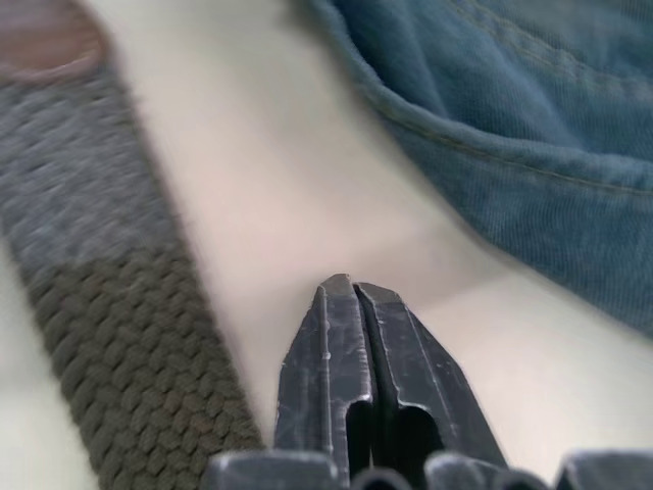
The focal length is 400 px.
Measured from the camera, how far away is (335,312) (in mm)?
75

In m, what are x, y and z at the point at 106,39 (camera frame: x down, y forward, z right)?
(-0.053, 0.103, -0.058)

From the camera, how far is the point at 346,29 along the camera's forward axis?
0.109 meters

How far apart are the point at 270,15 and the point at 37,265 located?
9.2 centimetres

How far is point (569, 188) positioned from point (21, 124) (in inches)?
5.23

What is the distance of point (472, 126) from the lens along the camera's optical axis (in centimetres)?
10.9

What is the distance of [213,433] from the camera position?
0.280 feet

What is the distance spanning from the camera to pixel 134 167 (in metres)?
0.099

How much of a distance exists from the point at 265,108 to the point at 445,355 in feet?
0.273

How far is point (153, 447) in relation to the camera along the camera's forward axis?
82mm

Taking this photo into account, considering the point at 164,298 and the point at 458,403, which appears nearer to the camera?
the point at 458,403

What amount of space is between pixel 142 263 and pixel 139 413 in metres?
0.032

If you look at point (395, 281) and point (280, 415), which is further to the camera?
point (395, 281)

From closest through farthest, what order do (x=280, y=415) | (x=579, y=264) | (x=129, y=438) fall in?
1. (x=280, y=415)
2. (x=129, y=438)
3. (x=579, y=264)

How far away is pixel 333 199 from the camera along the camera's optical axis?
0.110 metres

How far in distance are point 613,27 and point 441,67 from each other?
6.6 cm

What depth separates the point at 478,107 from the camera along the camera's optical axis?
10.9cm

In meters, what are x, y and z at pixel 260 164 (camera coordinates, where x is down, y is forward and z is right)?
(-0.022, 0.111, -0.018)

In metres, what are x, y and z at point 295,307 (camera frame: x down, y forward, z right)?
(0.017, 0.104, -0.008)

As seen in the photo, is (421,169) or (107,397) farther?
(421,169)

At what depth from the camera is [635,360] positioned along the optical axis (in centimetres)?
11.6

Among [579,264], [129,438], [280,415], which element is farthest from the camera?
[579,264]
